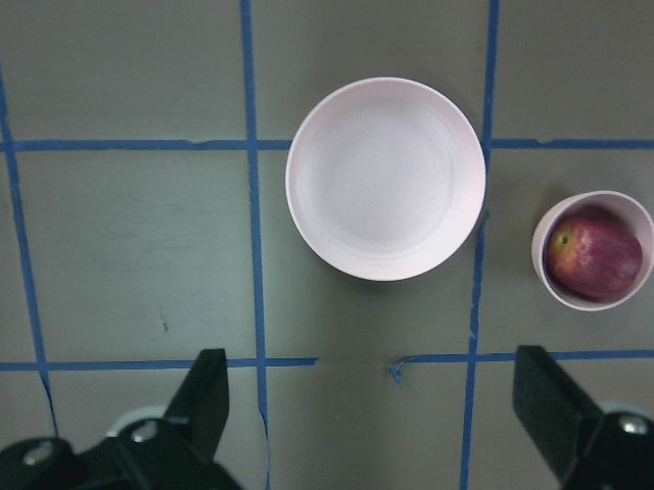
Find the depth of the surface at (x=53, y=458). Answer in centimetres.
9.1 cm
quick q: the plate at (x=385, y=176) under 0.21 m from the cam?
no
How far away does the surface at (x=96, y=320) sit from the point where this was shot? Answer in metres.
0.516 m
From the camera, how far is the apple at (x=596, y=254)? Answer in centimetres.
45.6 cm
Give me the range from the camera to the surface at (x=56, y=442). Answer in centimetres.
9.7 cm
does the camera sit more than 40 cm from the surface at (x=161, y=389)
yes
